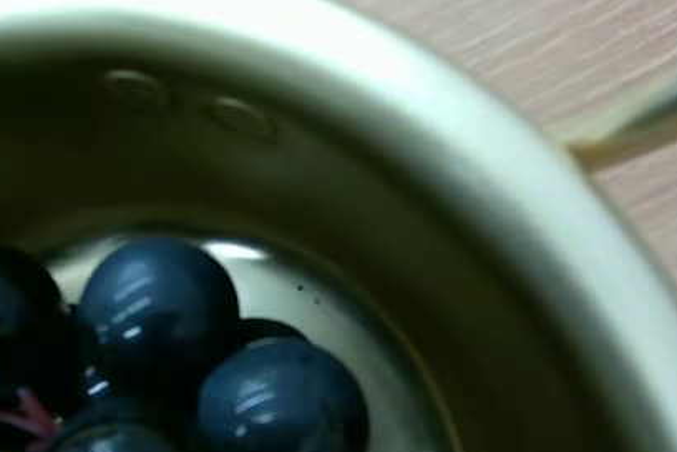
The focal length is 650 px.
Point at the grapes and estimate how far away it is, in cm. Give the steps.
Position in the image: (146, 316)
Endpoints: (108, 381), (201, 250)
Size in pixels = sqrt((201 - 108)^2 + (381 - 250)^2) = 161 px
Physical size: about 2.2 cm
Distance from the camera = focal length * physical size / size in pixels = 650 * 2.2 / 161 = 8.9 cm
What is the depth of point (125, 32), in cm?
7.2
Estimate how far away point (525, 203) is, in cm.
6.3
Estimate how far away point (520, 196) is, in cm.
6.3
